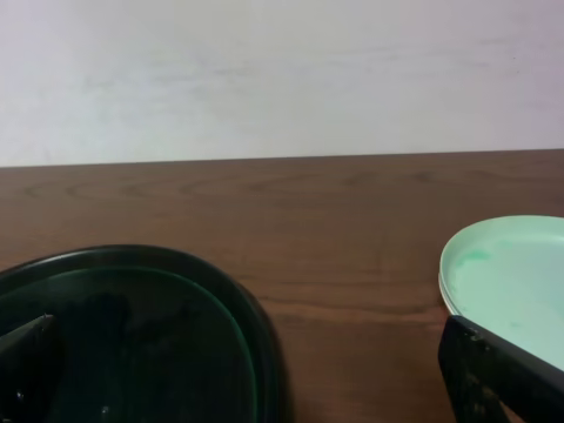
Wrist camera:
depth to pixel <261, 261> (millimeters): 401
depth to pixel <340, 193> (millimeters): 515
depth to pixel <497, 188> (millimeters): 493
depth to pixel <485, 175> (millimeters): 526
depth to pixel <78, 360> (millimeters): 295
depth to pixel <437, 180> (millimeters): 523
